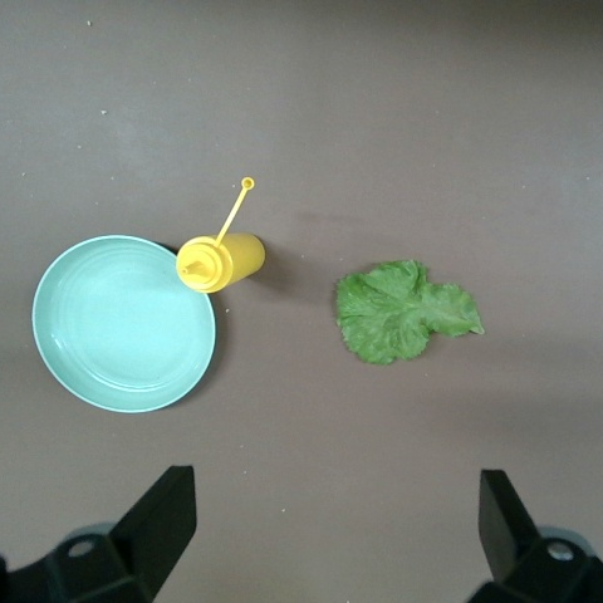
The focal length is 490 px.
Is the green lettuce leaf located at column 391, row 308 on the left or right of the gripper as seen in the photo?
That's right.

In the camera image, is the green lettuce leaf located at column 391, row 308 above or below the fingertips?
In the camera image, the green lettuce leaf located at column 391, row 308 is above the fingertips.

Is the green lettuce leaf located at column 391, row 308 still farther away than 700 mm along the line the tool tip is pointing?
Nope

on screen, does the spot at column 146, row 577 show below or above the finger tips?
In the picture, the spot at column 146, row 577 is below the finger tips.

